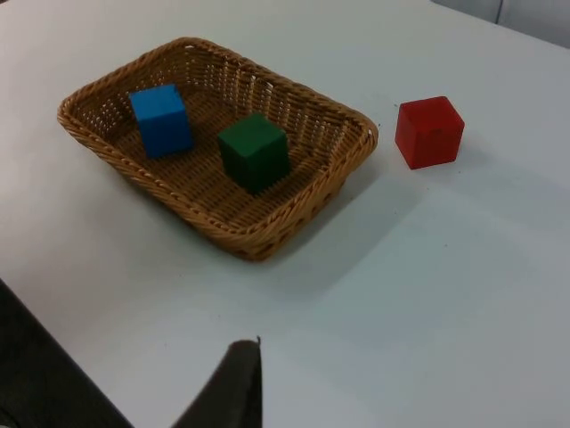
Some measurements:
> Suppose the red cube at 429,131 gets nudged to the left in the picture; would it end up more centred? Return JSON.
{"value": "yes"}
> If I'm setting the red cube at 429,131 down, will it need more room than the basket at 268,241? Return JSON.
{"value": "no"}
